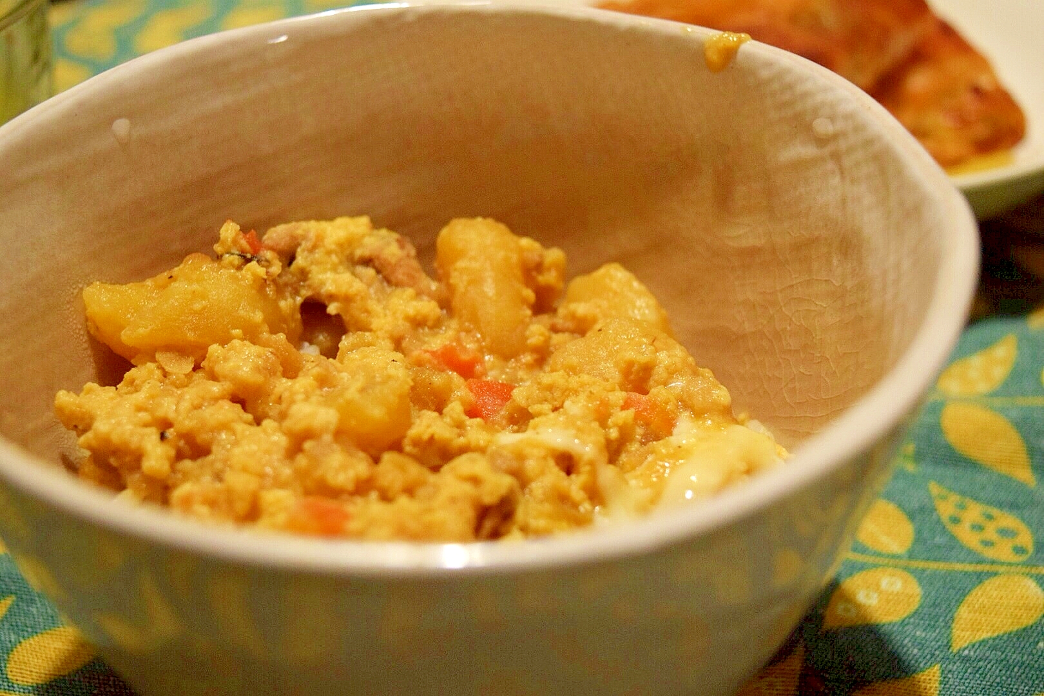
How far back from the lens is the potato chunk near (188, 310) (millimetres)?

231

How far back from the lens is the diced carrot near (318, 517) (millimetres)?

190

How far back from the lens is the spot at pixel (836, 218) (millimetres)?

233

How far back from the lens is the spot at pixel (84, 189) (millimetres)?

237

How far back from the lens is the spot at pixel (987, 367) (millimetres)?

309

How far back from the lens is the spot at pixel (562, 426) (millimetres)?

218

